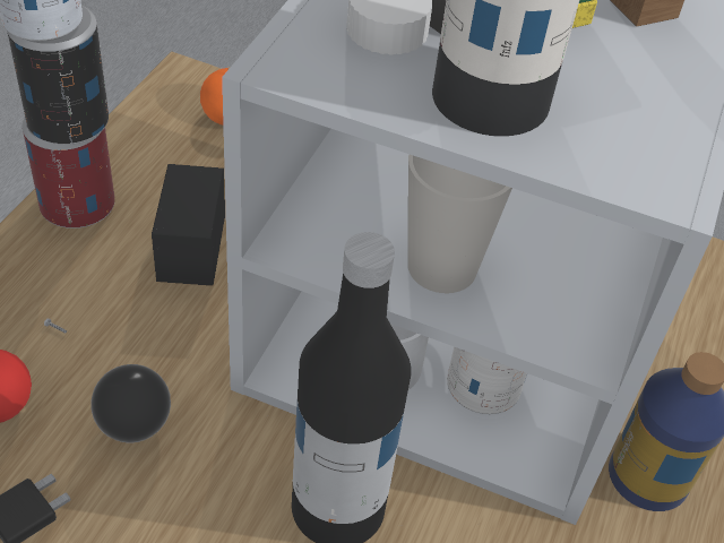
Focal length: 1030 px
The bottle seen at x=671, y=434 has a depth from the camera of seventy-eight centimetres.
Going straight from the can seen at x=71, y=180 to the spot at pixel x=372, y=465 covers forty-three centimetres.
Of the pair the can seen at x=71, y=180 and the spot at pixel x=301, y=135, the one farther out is the can seen at x=71, y=180.
